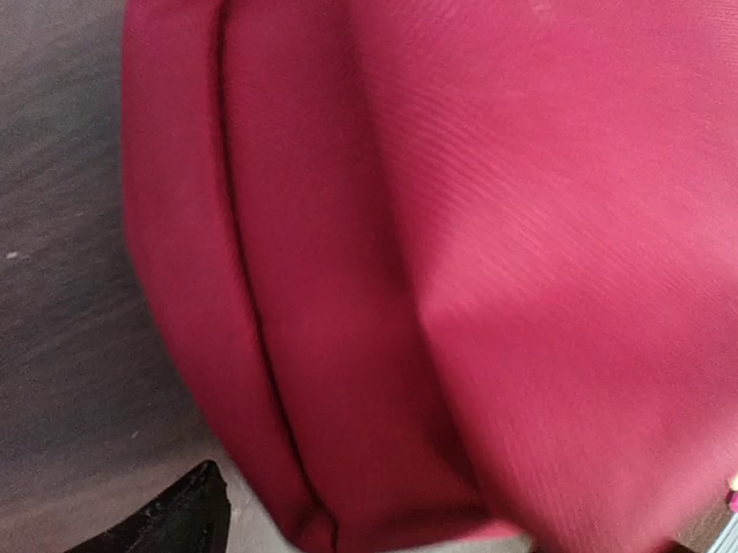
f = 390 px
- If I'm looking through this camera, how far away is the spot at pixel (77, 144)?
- 126 millimetres
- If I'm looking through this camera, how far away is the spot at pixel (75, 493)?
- 109 millimetres
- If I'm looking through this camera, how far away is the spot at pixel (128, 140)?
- 127 millimetres
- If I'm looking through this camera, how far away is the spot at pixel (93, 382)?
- 119 millimetres
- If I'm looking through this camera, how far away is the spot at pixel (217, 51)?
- 121 millimetres
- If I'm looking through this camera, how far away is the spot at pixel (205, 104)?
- 119 millimetres
